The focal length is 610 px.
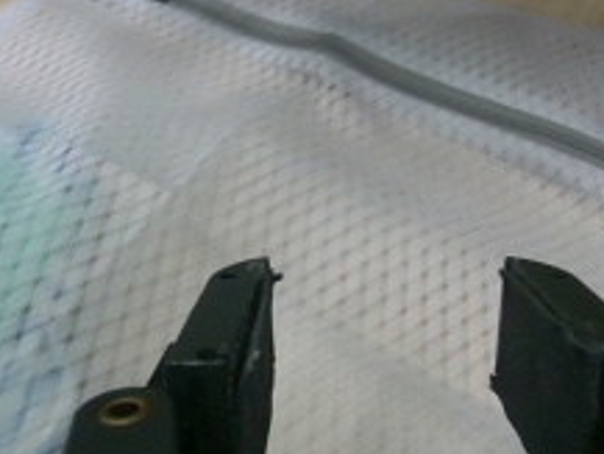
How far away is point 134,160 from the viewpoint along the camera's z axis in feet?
0.71

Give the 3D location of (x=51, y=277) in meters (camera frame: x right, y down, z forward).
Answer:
(-0.071, 0.015, 0.176)

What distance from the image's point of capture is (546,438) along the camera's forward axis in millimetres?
83

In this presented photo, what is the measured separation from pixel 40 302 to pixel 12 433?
1.42 inches

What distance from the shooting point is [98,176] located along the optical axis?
0.21 meters

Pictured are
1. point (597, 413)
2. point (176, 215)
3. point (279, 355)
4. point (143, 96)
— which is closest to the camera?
point (597, 413)

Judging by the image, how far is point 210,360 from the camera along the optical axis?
0.236 ft

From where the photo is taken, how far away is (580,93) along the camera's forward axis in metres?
0.24

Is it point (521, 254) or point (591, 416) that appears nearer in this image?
point (591, 416)

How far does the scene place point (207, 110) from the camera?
238mm

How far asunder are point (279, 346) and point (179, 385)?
103 millimetres

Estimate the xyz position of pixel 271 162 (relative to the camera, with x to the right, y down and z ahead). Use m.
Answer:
(-0.010, -0.022, 0.217)

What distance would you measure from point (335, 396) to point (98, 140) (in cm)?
12.7

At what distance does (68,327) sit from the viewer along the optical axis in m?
0.17

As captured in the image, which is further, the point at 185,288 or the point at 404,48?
the point at 404,48

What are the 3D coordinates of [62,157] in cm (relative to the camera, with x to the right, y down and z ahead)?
(-8.1, -2.3, 21.2)

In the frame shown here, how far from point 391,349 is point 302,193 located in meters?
0.06

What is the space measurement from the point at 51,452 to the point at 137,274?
5.5cm

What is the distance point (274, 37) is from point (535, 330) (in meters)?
0.21

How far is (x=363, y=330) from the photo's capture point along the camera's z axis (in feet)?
0.58

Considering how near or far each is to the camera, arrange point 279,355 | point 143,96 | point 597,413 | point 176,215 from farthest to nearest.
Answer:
point 143,96
point 176,215
point 279,355
point 597,413

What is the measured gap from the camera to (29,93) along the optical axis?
0.24m

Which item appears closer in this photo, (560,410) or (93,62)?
(560,410)
